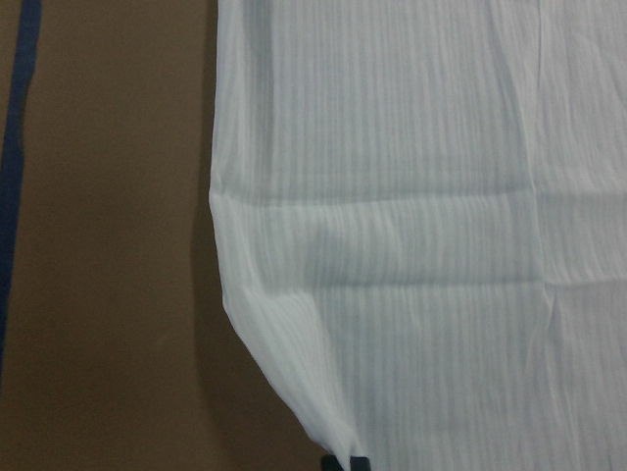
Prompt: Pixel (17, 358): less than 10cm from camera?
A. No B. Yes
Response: A. No

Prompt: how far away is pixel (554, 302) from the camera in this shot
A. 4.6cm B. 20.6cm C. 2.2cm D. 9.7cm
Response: B. 20.6cm

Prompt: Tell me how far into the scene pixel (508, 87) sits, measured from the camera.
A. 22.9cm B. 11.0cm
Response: A. 22.9cm

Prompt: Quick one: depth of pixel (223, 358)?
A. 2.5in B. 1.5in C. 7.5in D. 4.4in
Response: C. 7.5in

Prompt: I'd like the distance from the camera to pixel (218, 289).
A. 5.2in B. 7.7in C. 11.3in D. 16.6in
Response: B. 7.7in

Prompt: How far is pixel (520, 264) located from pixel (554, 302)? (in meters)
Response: 0.022m.

